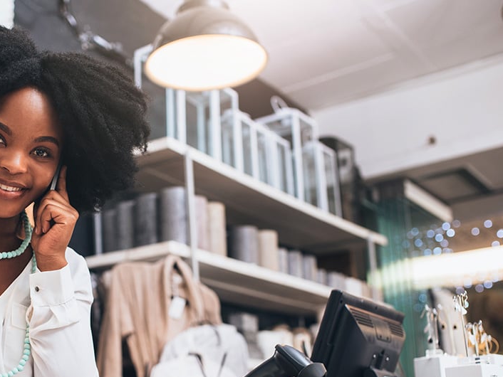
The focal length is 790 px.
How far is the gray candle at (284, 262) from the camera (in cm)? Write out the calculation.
Edge pixels: (283, 247), (283, 273)
True size ≈ 12.6 cm
Apparent size = 273 − 247 = 26 px
Distance from the camera = focal length × true size / apparent size = 790 × 12.6 / 26 = 382.8 cm
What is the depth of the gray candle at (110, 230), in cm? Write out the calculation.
Edge pixels: (109, 208), (109, 251)
True size ≈ 17.6 cm
Apparent size = 251 − 208 = 43 px
Distance from the camera = focal length × true size / apparent size = 790 × 17.6 / 43 = 323.3 cm
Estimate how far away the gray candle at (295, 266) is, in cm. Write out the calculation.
Edge pixels: (295, 250), (295, 276)
True size ≈ 13.5 cm
Apparent size = 276 − 250 = 26 px
Distance from the camera = focal length × true size / apparent size = 790 × 13.5 / 26 = 410.2 cm
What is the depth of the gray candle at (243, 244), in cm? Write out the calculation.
Edge pixels: (244, 225), (244, 262)
True size ≈ 16.5 cm
Apparent size = 262 − 225 = 37 px
Distance from the camera = focal length × true size / apparent size = 790 × 16.5 / 37 = 352.3 cm
